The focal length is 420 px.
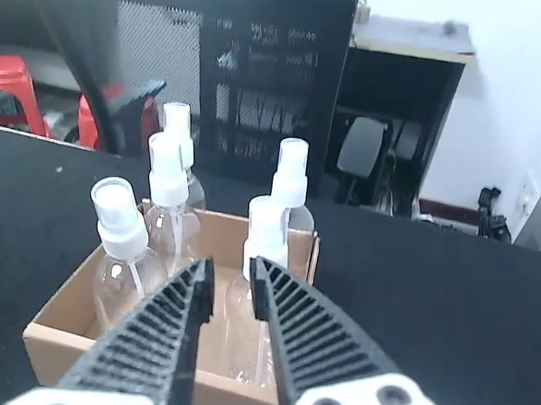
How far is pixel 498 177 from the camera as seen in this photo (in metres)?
1.460

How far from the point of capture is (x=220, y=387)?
0.225 m

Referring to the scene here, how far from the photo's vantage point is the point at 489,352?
0.310 m

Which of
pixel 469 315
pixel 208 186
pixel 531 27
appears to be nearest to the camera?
pixel 469 315

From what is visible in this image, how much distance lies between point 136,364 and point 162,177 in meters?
0.178

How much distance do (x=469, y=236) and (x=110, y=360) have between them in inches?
16.26

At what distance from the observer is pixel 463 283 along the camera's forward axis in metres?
0.369

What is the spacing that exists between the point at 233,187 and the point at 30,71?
205.7cm

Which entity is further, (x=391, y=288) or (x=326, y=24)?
(x=326, y=24)

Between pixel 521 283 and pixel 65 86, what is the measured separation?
7.176 feet

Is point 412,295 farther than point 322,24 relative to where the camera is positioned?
No

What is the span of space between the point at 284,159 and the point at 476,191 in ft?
4.830

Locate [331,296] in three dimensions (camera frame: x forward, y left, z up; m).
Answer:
(0.343, -0.050, -0.077)

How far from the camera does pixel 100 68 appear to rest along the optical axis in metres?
0.688

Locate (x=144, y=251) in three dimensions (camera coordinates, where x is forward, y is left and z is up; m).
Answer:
(0.227, 0.069, -0.027)

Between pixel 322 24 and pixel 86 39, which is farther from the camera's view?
pixel 86 39

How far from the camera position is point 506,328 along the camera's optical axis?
330mm

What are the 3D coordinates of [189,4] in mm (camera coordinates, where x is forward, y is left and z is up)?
(594, 115, 282)

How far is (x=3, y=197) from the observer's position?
422 mm

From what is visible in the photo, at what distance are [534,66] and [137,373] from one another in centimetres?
148.8

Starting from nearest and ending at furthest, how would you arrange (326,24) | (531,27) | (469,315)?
(469,315) → (326,24) → (531,27)

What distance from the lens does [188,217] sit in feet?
0.907

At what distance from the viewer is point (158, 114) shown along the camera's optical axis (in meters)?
0.714
